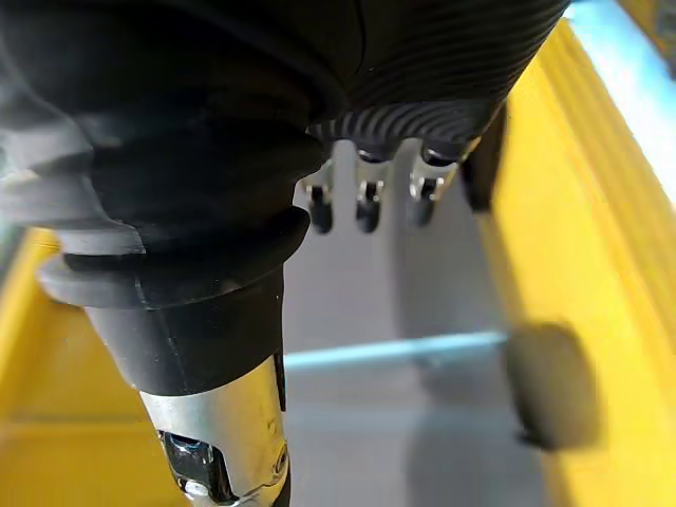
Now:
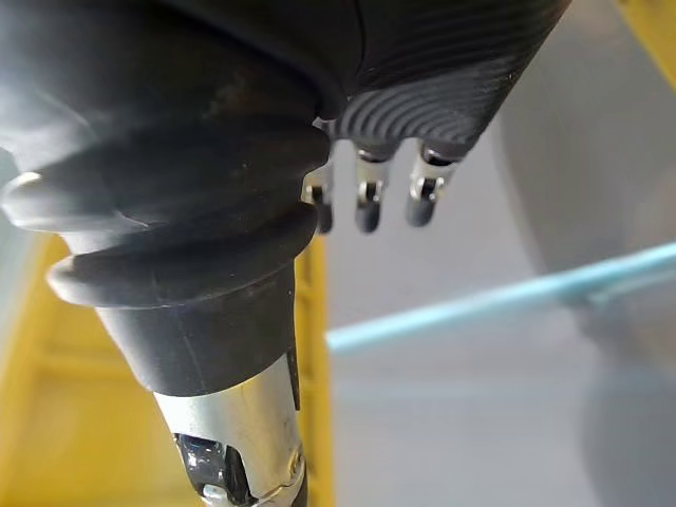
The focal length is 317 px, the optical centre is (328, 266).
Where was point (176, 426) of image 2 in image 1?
on the gripper
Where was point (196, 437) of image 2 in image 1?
on the gripper
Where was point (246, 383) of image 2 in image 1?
on the gripper
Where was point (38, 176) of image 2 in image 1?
on the gripper
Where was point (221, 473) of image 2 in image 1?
moved
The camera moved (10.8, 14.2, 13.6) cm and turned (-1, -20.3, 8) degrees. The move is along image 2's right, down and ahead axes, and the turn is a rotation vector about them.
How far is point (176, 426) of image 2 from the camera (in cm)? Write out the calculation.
Same point in image 1: it moves with the camera, so can't triangulate
Depth ≈ 9.6 cm
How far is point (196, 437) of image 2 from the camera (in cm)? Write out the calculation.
Same point in image 1: it moves with the camera, so can't triangulate
Depth ≈ 9.7 cm
